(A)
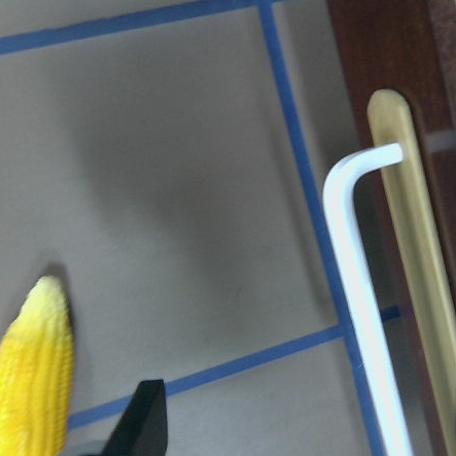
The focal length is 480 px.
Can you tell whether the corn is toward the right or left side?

Left.

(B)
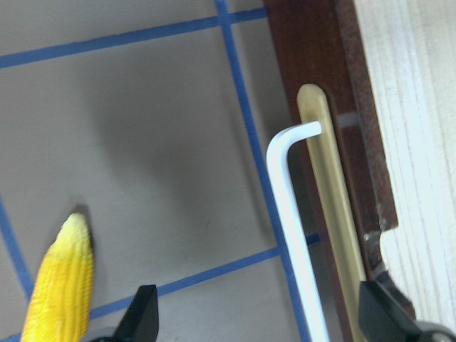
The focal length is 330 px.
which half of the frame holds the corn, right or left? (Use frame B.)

Left.

